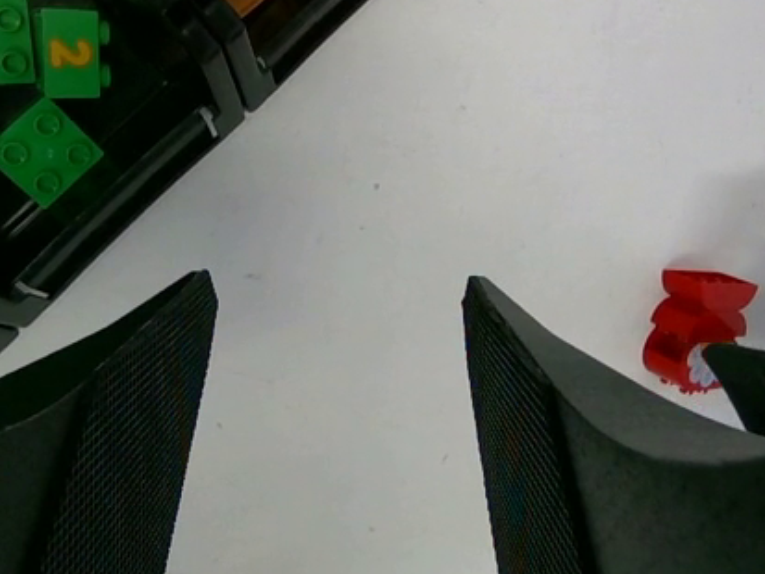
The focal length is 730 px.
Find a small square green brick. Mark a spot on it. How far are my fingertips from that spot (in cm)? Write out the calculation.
Where the fingertips would meet: pixel (335, 285), depth ≈ 14.9 cm
Small square green brick: pixel (43, 152), depth ≈ 27.3 cm
Ahead = object depth − fingertip depth = 27.3 − 14.9 = 12.4 cm
Right of the fingertips ≈ -11.5 cm
Down from the fingertips ≈ -3.5 cm
Total distance = √(ahead² + right² + down²) = √(12.4² + (-11.5)² + (-3.5)²) = 17.3 cm
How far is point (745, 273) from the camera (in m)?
0.54
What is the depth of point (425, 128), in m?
0.38
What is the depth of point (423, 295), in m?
0.40
